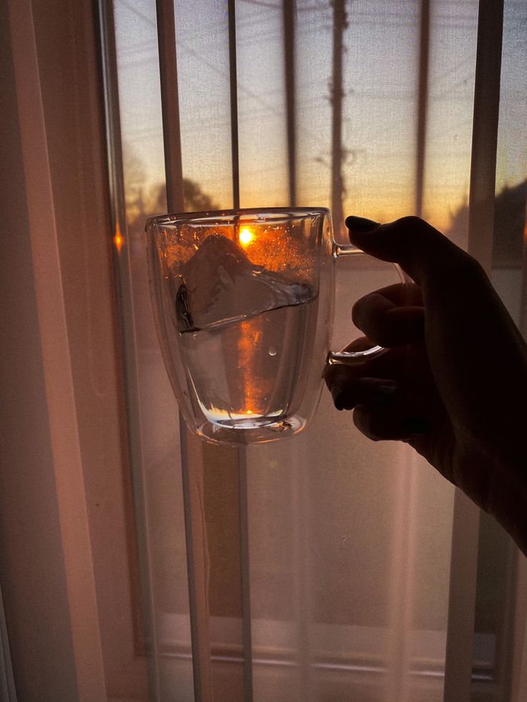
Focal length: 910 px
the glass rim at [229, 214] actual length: 7.8 centimetres
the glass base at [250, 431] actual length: 5.0 centimetres
